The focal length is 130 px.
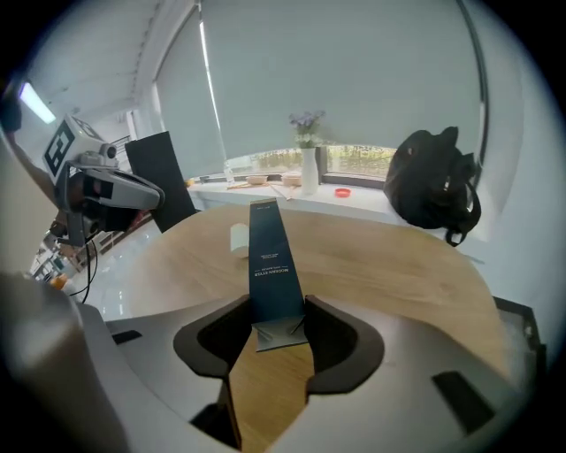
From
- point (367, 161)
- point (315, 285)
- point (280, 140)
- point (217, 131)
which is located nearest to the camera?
point (315, 285)

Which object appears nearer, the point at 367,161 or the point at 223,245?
the point at 223,245

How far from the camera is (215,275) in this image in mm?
254

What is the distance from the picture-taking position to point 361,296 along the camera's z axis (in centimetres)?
17.3

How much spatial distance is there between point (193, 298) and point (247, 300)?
0.20 meters

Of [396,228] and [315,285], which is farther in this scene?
[396,228]

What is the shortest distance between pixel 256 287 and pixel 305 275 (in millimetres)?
142

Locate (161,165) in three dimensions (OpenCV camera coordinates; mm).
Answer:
(-992, -540, 834)

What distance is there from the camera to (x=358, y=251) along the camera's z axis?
0.810ft

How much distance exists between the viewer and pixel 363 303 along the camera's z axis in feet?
0.54

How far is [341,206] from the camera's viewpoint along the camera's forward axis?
558mm

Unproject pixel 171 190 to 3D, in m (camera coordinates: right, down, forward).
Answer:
(-0.956, -0.341, 0.960)

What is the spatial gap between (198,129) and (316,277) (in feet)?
5.73

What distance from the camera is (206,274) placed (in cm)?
25.8

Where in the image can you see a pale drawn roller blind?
(353, 79)

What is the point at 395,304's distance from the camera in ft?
0.48

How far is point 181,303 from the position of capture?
0.658 ft

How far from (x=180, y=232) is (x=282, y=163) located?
898 mm
